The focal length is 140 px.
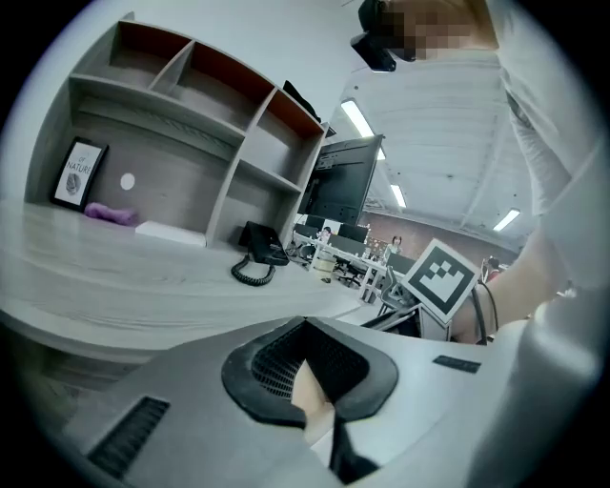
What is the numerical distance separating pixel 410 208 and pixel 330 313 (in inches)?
204.91

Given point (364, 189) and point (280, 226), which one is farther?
point (364, 189)

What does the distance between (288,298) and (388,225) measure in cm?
530.3

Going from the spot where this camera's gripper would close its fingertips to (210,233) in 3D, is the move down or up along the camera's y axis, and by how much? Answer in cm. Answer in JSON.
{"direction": "up", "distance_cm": 8.2}

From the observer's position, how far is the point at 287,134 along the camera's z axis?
0.54m

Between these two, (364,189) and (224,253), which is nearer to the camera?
(224,253)

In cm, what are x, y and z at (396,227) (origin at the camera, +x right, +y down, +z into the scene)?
(321.6, -52.7, 435.0)

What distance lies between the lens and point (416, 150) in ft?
5.99

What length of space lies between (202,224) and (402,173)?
12.174ft

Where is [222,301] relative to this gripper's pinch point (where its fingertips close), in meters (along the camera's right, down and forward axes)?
(-0.126, 0.034, 0.078)

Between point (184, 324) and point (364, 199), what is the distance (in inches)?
38.53

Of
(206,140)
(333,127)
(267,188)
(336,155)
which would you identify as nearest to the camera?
(206,140)

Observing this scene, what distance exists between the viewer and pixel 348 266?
345.3 centimetres

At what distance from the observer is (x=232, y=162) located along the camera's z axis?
369 mm

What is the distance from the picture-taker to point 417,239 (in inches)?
151.33

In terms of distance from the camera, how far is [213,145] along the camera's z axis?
1.241 feet

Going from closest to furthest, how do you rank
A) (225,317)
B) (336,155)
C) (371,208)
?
(225,317), (336,155), (371,208)

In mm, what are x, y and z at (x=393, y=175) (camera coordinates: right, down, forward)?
(2154, -1594, 2892)

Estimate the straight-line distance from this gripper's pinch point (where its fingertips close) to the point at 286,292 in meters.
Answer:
0.20

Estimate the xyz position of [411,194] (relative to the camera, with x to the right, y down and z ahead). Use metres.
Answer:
(2.959, -1.305, 3.245)

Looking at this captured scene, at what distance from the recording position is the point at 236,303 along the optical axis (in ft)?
0.65

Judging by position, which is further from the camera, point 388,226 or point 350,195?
point 388,226

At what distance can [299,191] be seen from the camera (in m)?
0.52

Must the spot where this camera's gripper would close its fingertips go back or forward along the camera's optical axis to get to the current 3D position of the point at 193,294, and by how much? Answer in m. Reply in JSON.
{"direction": "forward", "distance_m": 0.061}

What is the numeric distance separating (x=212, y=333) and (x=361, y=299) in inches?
115.58

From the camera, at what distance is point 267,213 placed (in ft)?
1.95

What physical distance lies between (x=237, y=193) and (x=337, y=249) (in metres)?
2.36
